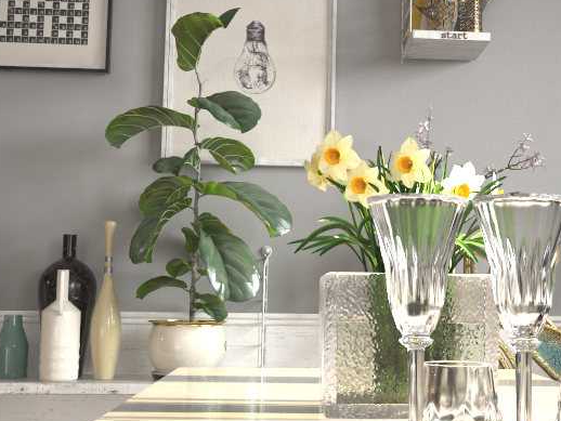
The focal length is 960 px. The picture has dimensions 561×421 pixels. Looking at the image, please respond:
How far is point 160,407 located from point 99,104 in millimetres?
2178

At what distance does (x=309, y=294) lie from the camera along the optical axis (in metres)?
3.24

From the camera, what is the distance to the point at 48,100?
10.9ft

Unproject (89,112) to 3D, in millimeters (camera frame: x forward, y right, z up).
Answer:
(3306, -638, 332)

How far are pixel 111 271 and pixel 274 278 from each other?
0.54 m

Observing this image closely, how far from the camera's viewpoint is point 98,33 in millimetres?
3307

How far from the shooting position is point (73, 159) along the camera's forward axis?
3292 mm

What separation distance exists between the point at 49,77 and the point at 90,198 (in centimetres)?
43

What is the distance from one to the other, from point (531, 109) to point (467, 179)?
2258 millimetres

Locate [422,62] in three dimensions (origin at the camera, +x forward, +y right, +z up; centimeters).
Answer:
(331, 50, 52)

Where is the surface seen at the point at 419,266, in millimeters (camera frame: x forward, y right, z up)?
(745, 109, -44)

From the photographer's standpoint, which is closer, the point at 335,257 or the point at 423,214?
the point at 423,214

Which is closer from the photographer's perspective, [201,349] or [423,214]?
[423,214]

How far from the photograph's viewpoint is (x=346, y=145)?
1.14m

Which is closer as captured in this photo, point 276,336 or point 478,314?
point 478,314

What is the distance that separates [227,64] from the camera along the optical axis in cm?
329

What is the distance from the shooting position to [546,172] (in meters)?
3.27

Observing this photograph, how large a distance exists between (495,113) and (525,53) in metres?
0.24

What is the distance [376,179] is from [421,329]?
425 mm

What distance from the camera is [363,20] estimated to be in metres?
3.32

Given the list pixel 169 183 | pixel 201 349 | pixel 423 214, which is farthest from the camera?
pixel 169 183

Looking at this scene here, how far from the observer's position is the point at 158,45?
3.32 meters

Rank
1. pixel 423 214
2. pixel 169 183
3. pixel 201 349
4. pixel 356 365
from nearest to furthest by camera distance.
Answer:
pixel 423 214 → pixel 356 365 → pixel 201 349 → pixel 169 183
